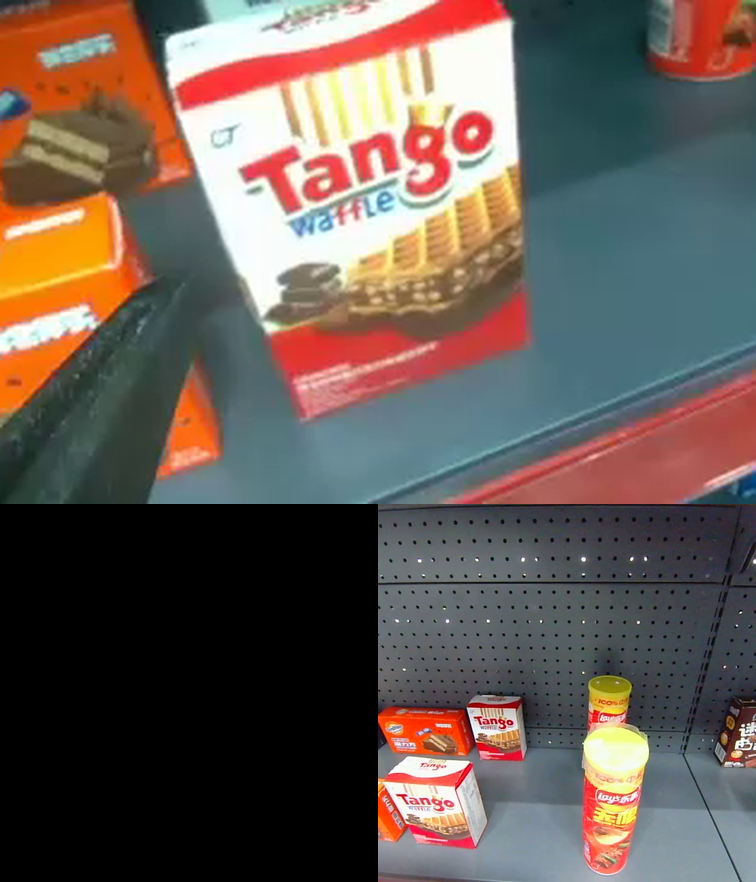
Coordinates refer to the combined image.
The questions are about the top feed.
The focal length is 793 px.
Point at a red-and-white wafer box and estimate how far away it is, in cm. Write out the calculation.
Pixel: (373, 186)
Edges: (219, 232), (520, 147)
Size in the image = √((520 - 219)² + (232 - 147)²) = 313 px
True size ≈ 9.9 cm
Depth = focal length × true size / size in the image = 793 × 9.9 / 313 = 25.1 cm
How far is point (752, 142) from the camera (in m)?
0.411
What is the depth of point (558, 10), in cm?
51.4
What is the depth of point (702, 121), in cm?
42.8
